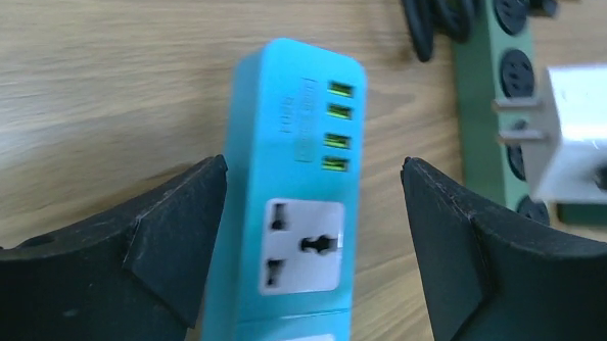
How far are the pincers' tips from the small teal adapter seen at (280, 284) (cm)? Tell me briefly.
It measures 4.4 cm.
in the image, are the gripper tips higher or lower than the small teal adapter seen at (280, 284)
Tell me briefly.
In the image, the gripper tips appear higher than the small teal adapter seen at (280, 284).
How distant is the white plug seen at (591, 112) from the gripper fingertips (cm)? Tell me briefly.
The fingertips are 9.1 cm from the white plug seen at (591, 112).
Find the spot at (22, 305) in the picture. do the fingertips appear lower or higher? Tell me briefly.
In the picture, the fingertips appear higher than the spot at (22, 305).
